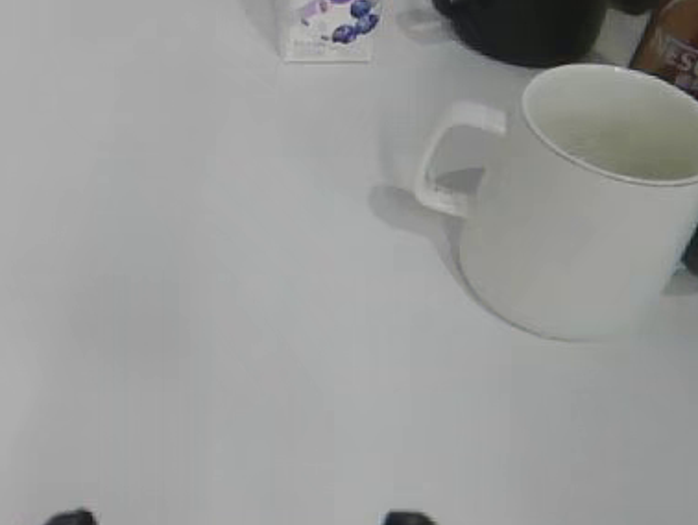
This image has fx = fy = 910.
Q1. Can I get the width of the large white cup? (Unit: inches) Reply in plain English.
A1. My estimate is 4.5 inches.

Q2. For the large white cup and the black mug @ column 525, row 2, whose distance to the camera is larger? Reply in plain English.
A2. It's the black mug.

